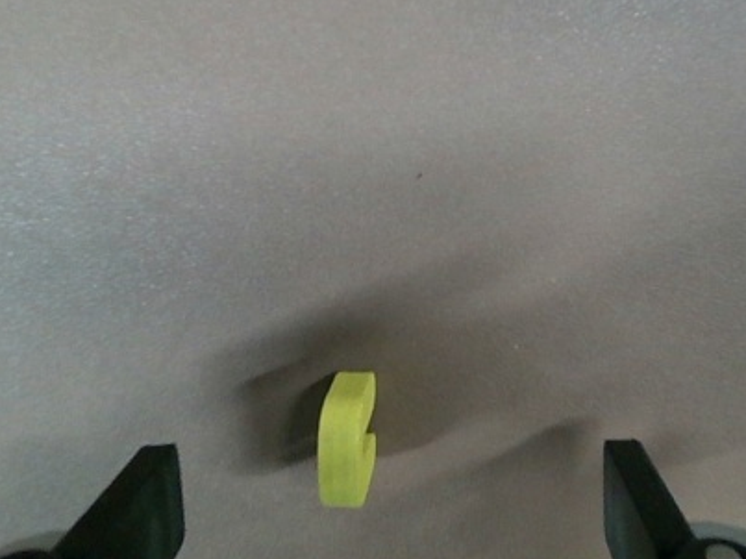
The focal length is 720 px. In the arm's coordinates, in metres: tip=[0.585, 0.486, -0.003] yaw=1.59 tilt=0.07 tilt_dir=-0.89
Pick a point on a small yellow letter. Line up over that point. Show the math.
Small yellow letter: at (345, 437)
Going straight down, the gripper lands at: (393, 452)
Error right in the image ≈ -0.007 m
Error up in the image ≈ 0.016 m
Image right, in the arm's axes = (cos(yaw), sin(yaw)) = (cos(1.59), sin(1.59)) = (-0.019, 1.000)
Image up, in the arm's axes = (-sin(yaw), cos(yaw)) = (-1.000, -0.019)
Move = error right · image right + error up · image up = -0.007 · (-0.019, 1.000) + 0.016 · (-1.000, -0.019) = (-0.016, -0.007) m
Goal = tip + move = (0.585, 0.486) + (-0.016, -0.007) = (0.569, 0.479) m
Distance to move = √((-0.016)² + (-0.007)²) = 0.017 m
Lined up before the move (within 0.02 m)? 0.017 < 0.02, so yes
